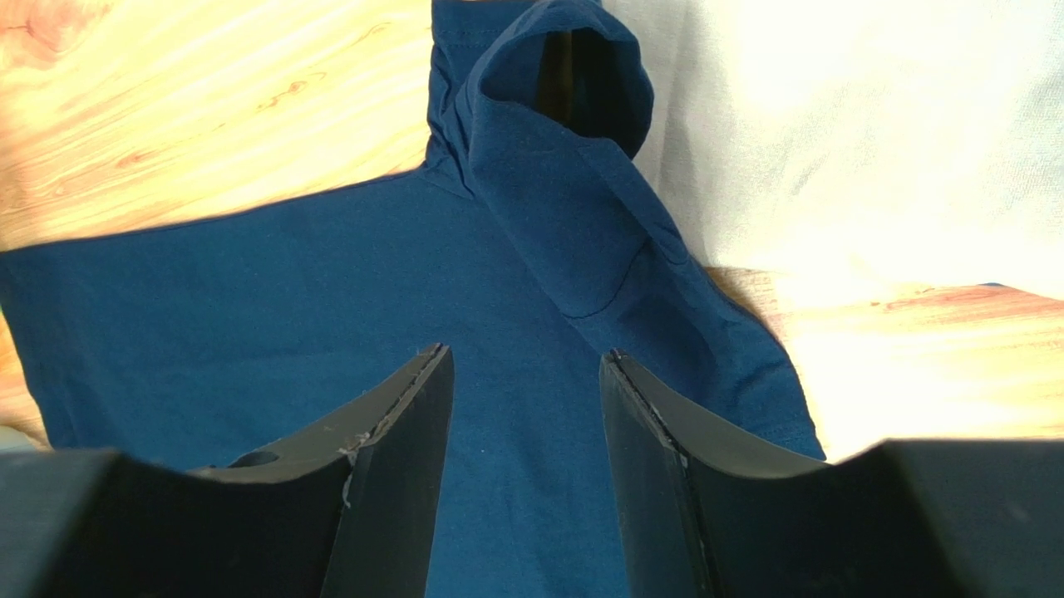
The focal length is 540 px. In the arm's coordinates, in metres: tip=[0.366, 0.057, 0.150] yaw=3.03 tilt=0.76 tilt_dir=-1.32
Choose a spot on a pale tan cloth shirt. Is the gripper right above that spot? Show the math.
Pale tan cloth shirt: pixel (861, 137)
Where the gripper would land: (575, 314)
Gap right in the picture ≈ 0.093 m
Gap up in the picture ≈ 0.064 m
Picture right, in the arm's axes = (cos(yaw), sin(yaw)) = (cos(3.03), sin(3.03)) = (-0.994, 0.111)
Picture up, in the arm's axes = (-sin(yaw), cos(yaw)) = (-0.111, -0.994)
Move = gap right × picture right + gap up × picture up = 0.093 × (-0.994, 0.111) + 0.064 × (-0.111, -0.994) = (-0.100, -0.053) m
Target = tip + move = (0.366, 0.057) + (-0.100, -0.053) = (0.266, 0.004) m
Distance to move = √((-0.100)² + (-0.053)²) = 0.113 m
Lined up (within 0.02 m)? 0.113 ≥ 0.02, so no
